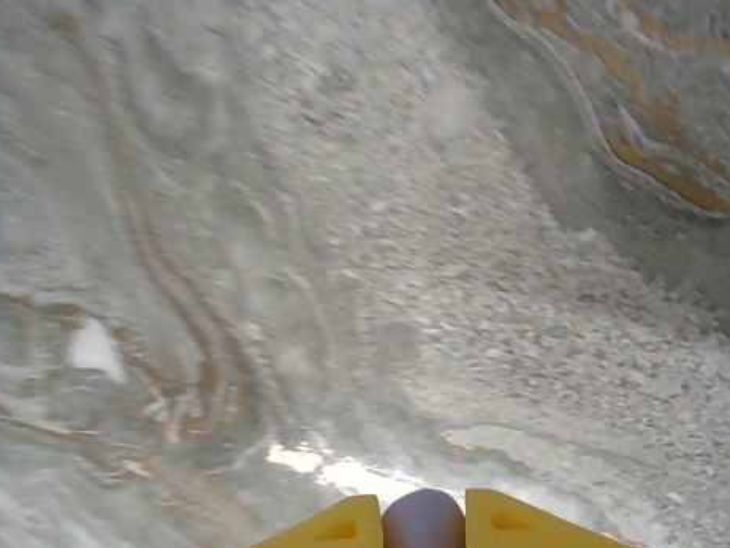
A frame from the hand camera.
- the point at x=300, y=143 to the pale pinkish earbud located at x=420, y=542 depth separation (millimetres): 68
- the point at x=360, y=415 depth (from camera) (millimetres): 153
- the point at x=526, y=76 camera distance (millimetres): 125
